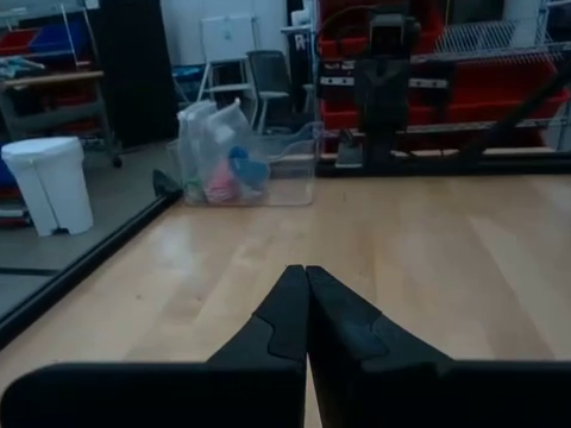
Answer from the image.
[request] As seen in the photo, which lies farther from the camera: the spot at pixel (67, 112) or the white bin @ (55, 183)?
[reply] the spot at pixel (67, 112)
[request] Need the closer of the spot at pixel (564, 341) and the spot at pixel (250, 203) to the camera.
[reply] the spot at pixel (564, 341)
[request] which one closer to camera, the spot at pixel (23, 87) or the spot at pixel (127, 351)?
[reply] the spot at pixel (127, 351)
[request] How far does the spot at pixel (154, 341) lie from the point of view of this shot in feet? A rough figure will do.
[reply] about 1 foot
[request] Distance from the spot at pixel (127, 351) to the white bin @ (55, 183) in feet? A rough figure will do.
[reply] about 8 feet
